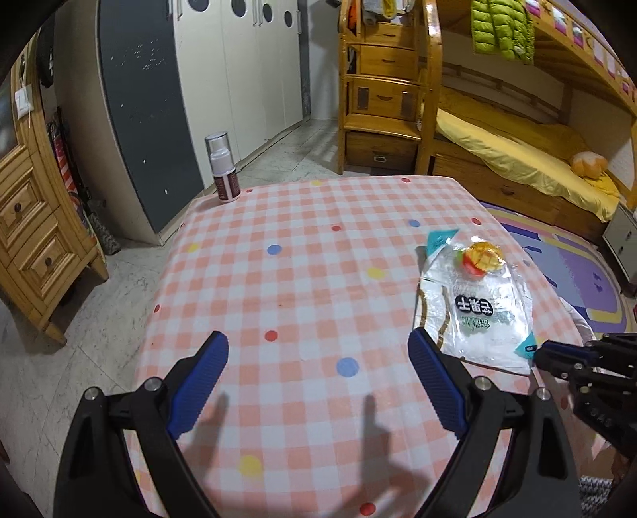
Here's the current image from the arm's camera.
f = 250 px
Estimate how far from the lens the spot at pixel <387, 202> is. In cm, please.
around 30.0 cm
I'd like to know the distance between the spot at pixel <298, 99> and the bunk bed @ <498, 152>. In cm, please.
around 177.3 cm
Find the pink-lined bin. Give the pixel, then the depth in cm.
I can't answer that: there isn't a pink-lined bin in the photo.
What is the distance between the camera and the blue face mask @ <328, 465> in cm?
I can't tell, because I don't see any blue face mask.
